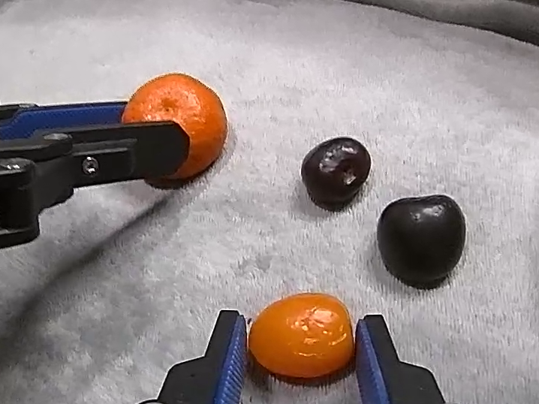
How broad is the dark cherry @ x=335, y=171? 2.4cm
